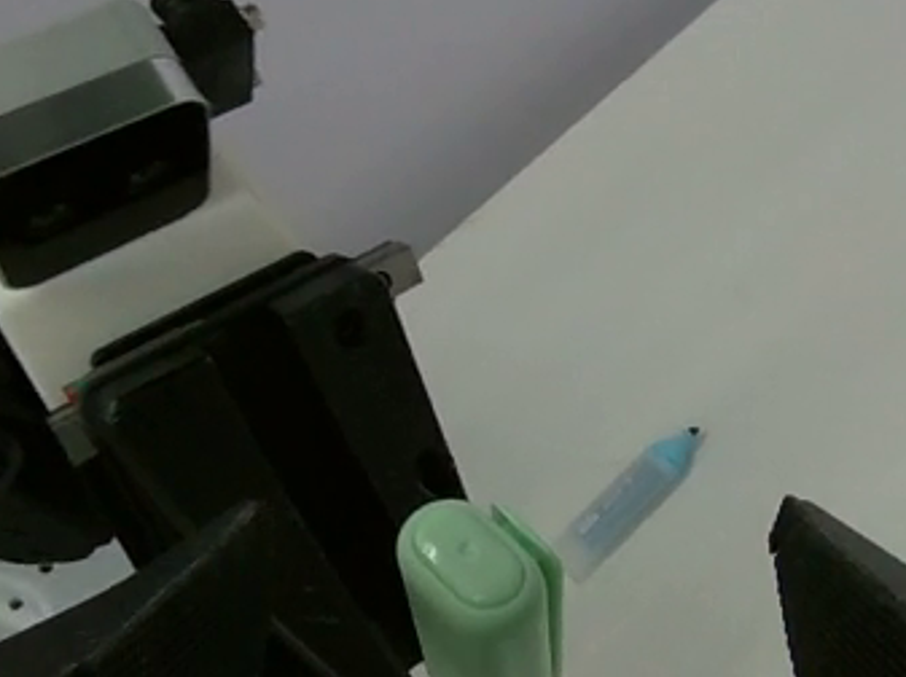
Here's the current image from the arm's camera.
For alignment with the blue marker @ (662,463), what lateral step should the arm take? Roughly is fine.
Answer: That's 7 cm right.
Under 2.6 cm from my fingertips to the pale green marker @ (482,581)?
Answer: yes
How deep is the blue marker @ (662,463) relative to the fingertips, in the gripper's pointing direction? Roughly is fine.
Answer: Around 24 cm forward.
